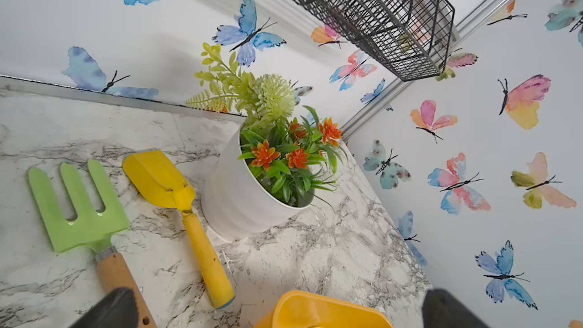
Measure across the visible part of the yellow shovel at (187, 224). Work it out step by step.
True size ≈ 19.7 cm
Edges: (140, 152), (234, 294)
Apparent size = √((234 − 140)² + (294 − 152)²) = 170 px
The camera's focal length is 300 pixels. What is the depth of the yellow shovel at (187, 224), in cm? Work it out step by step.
Depth = focal length × true size / apparent size = 300 × 19.7 / 170 = 34.8 cm
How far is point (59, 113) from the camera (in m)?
0.354
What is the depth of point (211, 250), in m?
0.348
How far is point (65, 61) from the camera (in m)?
0.380
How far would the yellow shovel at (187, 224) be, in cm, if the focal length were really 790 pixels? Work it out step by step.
Depth = focal length × true size / apparent size = 790 × 19.7 / 170 = 91.5 cm
